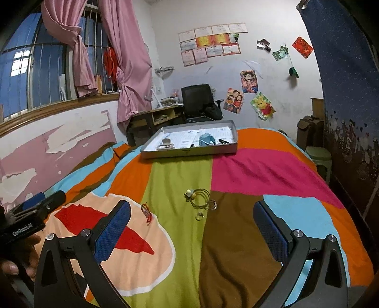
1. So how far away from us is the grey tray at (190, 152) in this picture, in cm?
46 cm
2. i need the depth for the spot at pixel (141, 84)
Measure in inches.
64 in
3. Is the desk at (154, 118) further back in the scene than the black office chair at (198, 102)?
No
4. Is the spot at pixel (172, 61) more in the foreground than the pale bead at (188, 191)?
No
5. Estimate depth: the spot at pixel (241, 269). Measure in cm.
17 cm
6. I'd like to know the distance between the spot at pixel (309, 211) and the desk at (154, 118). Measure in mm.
1439 mm
